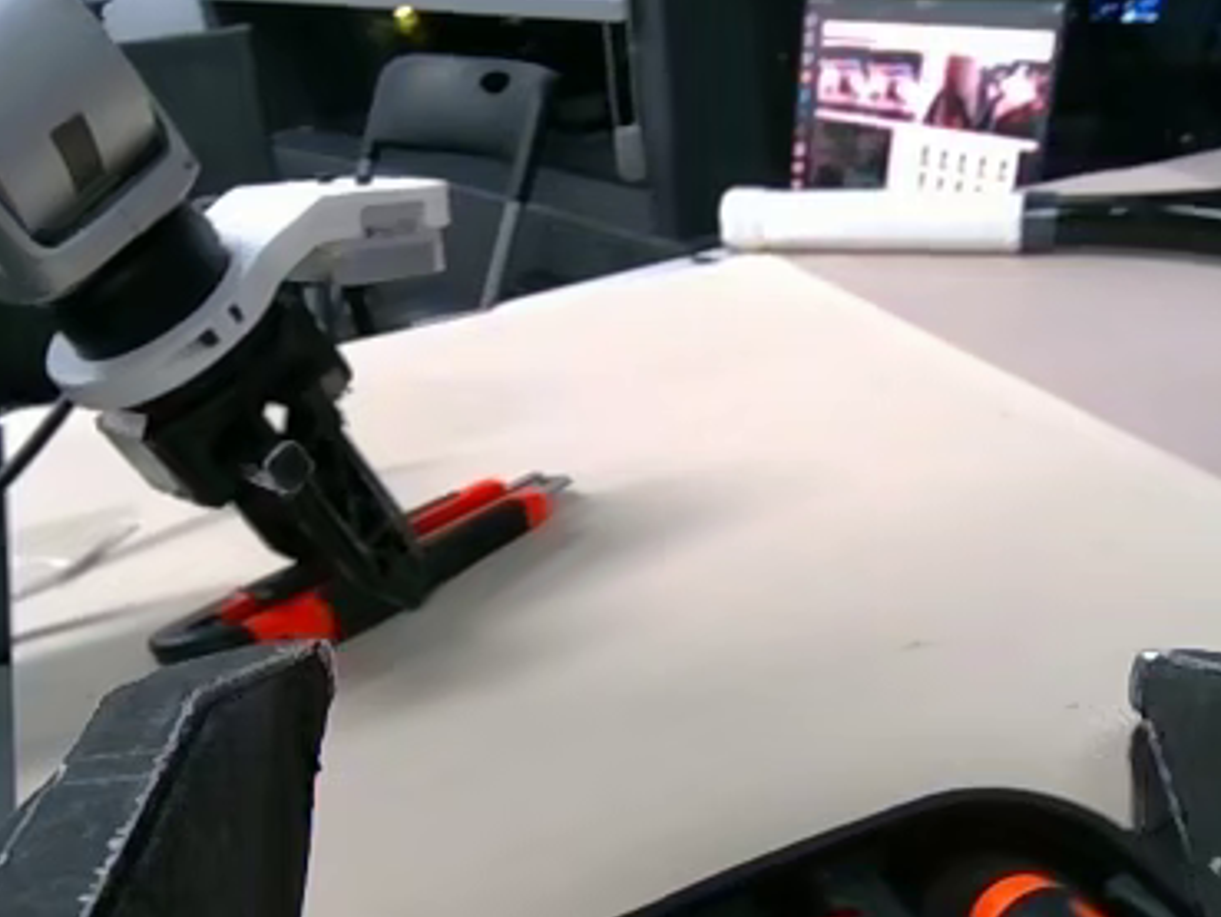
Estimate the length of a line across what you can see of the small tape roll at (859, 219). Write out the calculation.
True size ≈ 15.4 cm
Edges: (722, 218), (1020, 222)
Size in the image = sqrt((1020 - 722)^2 + (222 - 218)^2) = 298 px
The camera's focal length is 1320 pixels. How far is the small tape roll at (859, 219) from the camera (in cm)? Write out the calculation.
Depth = focal length * true size / size in the image = 1320 * 15.4 / 298 = 68.2 cm
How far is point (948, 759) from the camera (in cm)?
32.4
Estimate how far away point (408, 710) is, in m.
0.37
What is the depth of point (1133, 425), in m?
0.47
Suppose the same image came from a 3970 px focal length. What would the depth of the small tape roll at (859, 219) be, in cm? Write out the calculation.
Depth = focal length * true size / size in the image = 3970 * 15.4 / 298 = 205.2 cm
